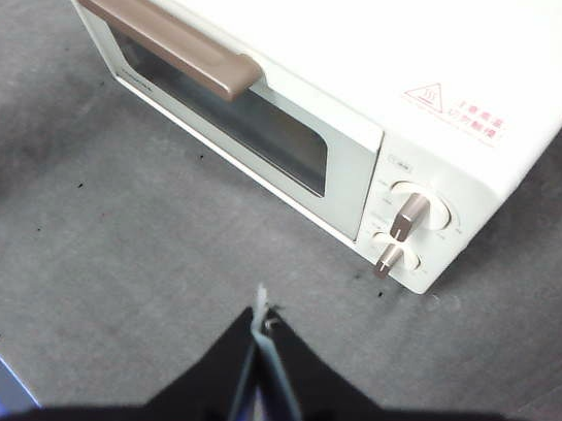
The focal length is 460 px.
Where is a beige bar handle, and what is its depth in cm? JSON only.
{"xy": [226, 72], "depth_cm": 25.5}
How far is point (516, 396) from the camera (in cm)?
35.6
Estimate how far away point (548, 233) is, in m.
0.402
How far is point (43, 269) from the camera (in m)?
0.425
